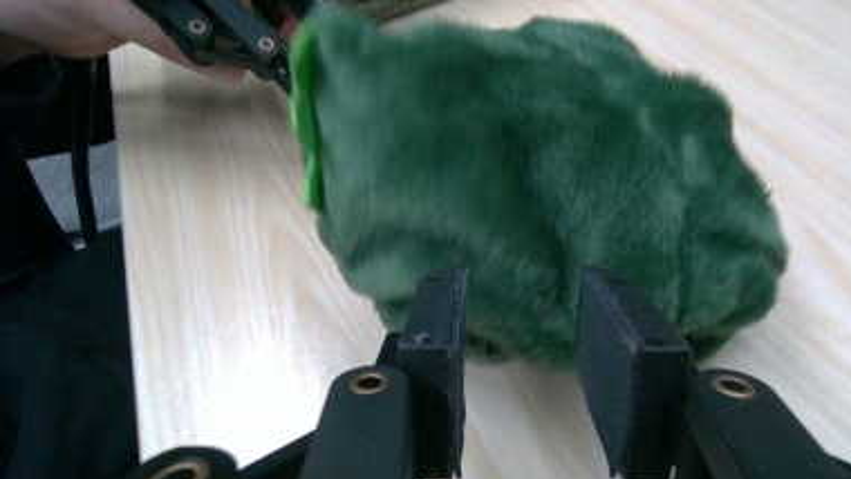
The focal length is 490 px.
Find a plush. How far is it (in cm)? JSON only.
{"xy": [538, 168], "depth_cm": 13.7}
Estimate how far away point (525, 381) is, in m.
0.170
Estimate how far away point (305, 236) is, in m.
0.221
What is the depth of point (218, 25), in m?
0.209
